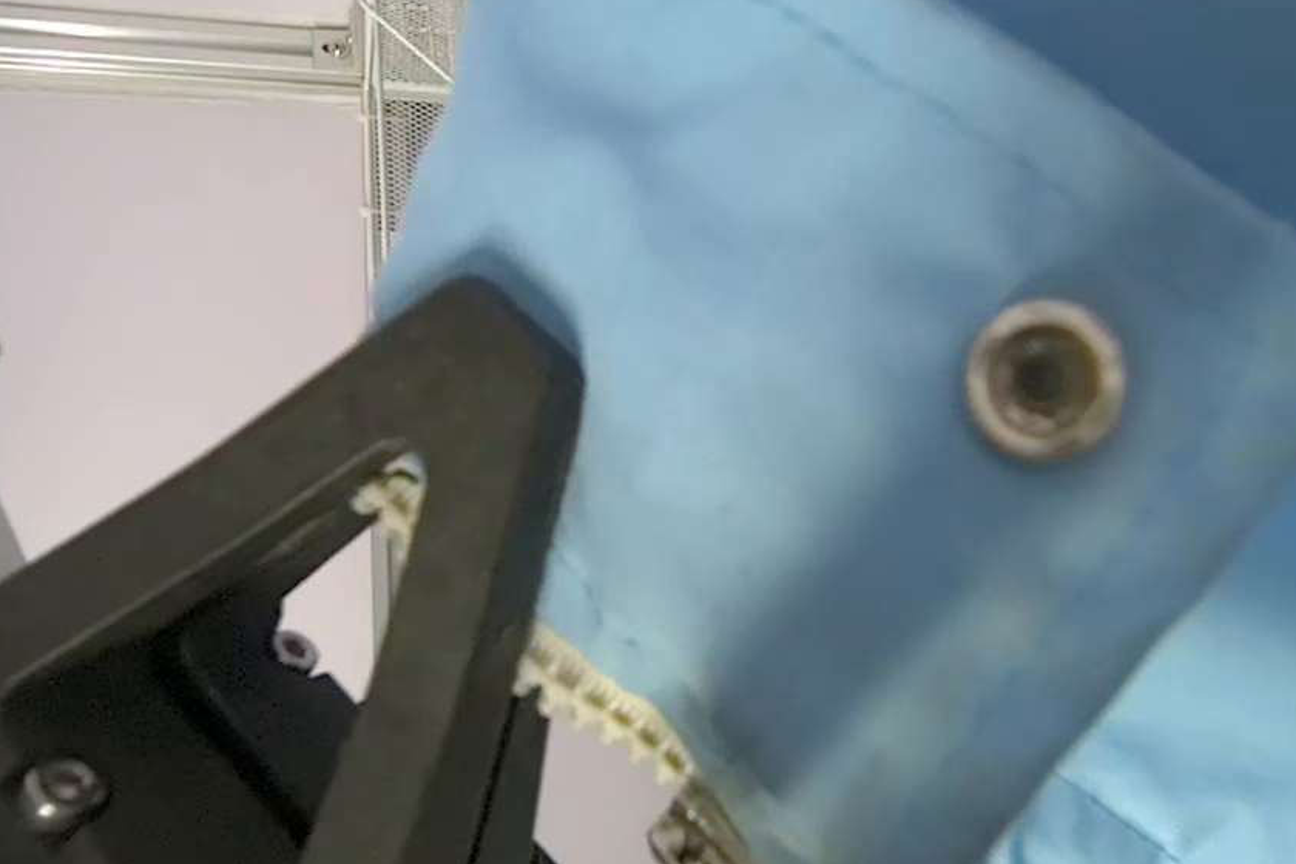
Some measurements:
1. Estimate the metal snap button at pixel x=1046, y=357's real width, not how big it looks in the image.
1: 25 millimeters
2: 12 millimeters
2: 12 millimeters
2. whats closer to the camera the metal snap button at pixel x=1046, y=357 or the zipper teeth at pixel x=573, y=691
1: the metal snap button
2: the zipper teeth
1: the metal snap button
